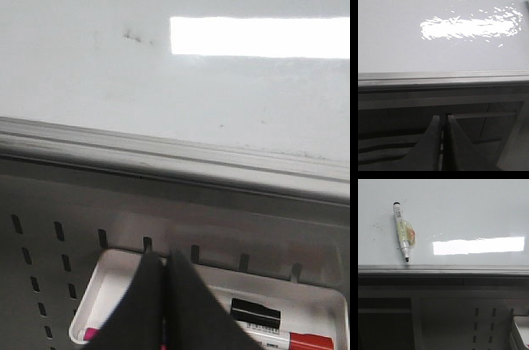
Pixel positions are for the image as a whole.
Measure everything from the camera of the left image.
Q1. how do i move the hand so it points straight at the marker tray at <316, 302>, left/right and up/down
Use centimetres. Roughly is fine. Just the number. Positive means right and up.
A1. [13, -15]

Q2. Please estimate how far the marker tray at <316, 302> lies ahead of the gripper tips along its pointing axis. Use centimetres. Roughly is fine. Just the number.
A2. 18

